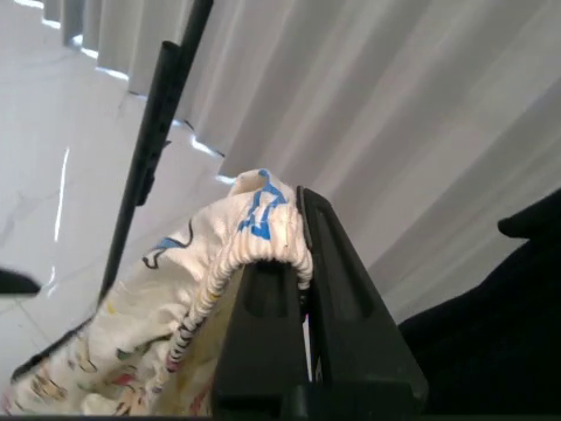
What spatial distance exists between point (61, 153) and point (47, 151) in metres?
0.040

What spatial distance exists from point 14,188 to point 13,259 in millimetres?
228

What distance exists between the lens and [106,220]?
107.0 centimetres

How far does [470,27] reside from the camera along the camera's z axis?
65.3 cm

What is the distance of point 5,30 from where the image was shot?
1355mm

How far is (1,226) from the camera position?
917mm

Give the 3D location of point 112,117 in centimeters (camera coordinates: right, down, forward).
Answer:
(-58.9, -32.6, 129.5)

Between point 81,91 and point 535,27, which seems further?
point 81,91

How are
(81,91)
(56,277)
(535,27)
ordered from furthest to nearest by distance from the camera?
1. (81,91)
2. (56,277)
3. (535,27)

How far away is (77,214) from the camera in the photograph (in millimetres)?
1037

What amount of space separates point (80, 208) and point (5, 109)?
44.9cm

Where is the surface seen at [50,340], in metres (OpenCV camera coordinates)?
(-0.514, 0.292, 0.813)

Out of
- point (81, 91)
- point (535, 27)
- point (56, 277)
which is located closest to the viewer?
point (535, 27)

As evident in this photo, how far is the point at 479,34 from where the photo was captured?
65.4 cm

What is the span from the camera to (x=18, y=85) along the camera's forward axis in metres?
1.227

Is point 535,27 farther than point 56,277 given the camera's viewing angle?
No

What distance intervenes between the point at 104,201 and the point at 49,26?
0.894 metres

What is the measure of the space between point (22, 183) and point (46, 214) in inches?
5.03

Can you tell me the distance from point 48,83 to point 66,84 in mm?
56

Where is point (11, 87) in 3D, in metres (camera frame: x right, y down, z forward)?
(-0.904, -0.415, 1.213)

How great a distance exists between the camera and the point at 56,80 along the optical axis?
1301 mm

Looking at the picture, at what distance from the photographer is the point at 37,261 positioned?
0.907 meters
